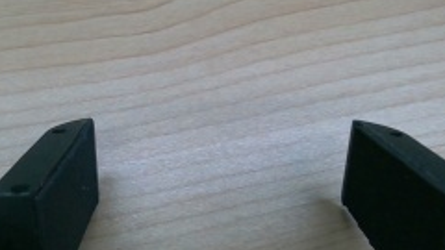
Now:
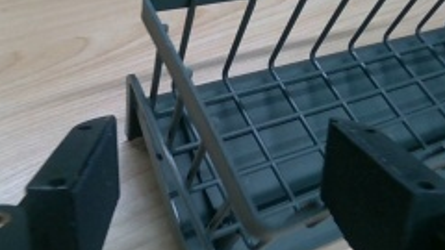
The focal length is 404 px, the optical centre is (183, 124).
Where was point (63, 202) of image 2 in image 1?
on the gripper
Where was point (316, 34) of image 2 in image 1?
out of view
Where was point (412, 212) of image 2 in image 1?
on the gripper
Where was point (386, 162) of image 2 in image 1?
on the gripper
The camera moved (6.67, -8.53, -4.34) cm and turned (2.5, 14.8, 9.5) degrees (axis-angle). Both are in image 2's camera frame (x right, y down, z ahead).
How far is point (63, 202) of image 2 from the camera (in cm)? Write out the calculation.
Match in image 1: it moves with the camera, so can't triangulate
Depth ≈ 7.2 cm
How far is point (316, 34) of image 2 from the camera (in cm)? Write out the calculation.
Match in image 1: out of view, so can't triangulate
Depth ≈ 30.1 cm
